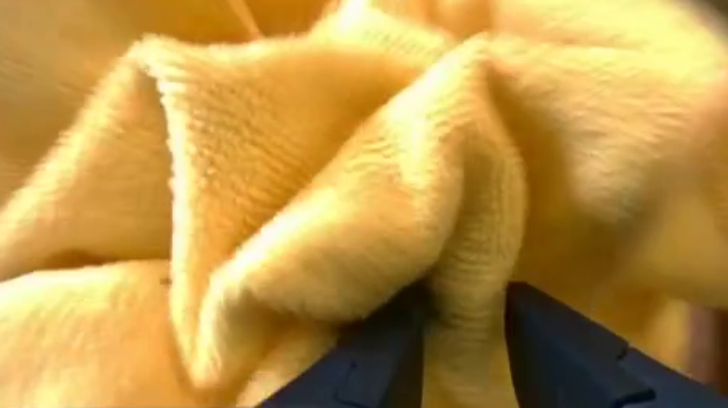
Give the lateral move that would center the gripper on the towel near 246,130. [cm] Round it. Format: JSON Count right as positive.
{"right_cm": -4}

